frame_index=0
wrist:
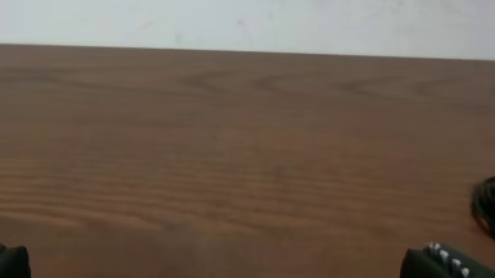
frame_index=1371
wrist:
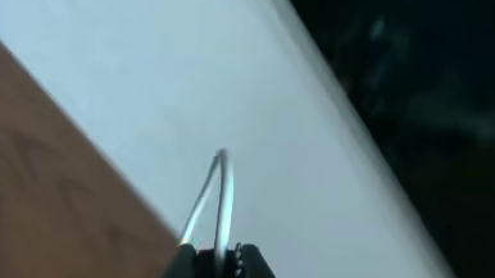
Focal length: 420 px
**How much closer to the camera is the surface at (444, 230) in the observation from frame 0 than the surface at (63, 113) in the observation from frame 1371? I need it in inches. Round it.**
12 inches

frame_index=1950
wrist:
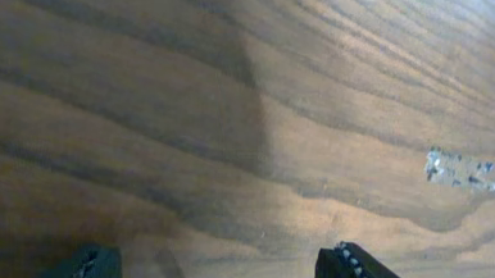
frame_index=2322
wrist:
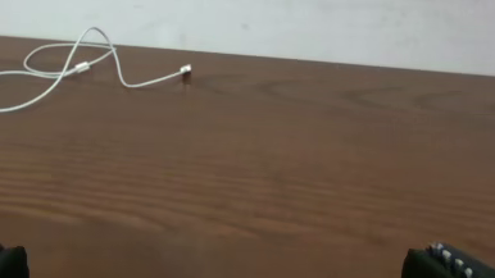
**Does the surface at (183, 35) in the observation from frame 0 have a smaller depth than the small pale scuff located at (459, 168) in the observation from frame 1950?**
nope

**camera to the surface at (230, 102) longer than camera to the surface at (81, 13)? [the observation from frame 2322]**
nope

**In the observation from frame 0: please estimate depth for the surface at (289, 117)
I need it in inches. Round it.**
around 18 inches

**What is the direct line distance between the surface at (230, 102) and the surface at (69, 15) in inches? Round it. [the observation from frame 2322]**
around 11 inches

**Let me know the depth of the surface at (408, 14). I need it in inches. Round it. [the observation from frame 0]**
around 23 inches

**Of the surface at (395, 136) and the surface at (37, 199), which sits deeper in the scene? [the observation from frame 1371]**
the surface at (395, 136)

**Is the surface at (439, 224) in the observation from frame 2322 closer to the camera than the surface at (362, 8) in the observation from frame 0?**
yep

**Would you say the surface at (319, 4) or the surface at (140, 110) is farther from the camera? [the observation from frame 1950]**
the surface at (319, 4)

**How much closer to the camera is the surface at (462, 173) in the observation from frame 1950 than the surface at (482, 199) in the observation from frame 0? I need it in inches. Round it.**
5 inches

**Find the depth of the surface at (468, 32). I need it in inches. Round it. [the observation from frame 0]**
around 24 inches

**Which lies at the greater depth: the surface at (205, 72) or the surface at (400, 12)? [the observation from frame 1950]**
the surface at (400, 12)

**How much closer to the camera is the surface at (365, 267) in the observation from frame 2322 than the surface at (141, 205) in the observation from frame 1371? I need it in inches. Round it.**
16 inches

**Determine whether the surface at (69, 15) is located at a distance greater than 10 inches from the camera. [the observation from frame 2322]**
yep

